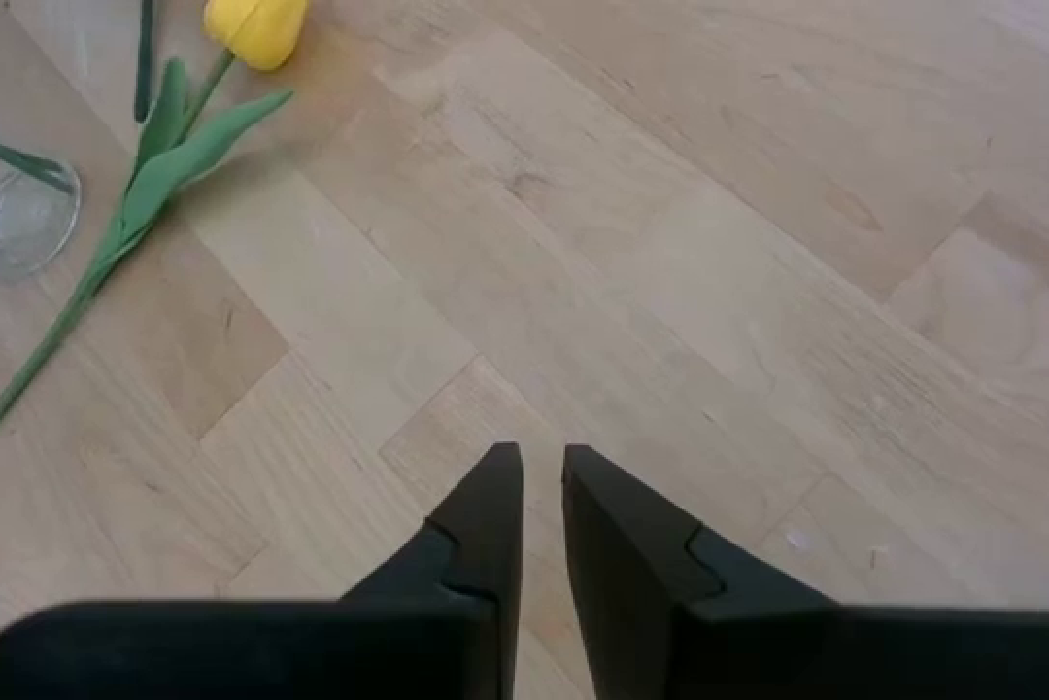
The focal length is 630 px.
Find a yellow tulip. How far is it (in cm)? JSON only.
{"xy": [257, 32], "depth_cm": 23.8}
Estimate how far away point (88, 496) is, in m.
0.23
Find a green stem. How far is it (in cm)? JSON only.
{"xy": [222, 61], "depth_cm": 25.7}
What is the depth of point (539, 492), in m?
0.20
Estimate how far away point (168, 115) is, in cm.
25.7
